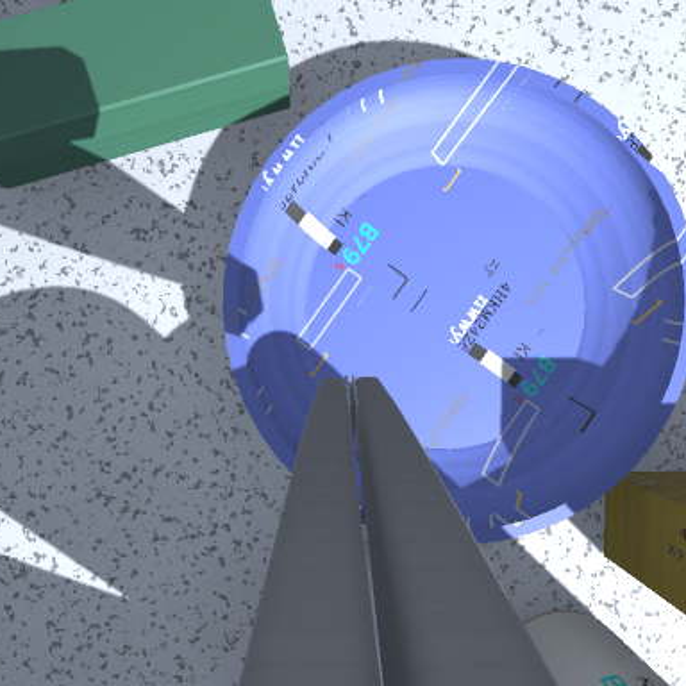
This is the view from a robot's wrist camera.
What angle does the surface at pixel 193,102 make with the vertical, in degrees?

0°

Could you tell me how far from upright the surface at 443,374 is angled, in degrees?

90°

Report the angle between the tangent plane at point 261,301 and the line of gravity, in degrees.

54°

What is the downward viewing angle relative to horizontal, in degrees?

83°

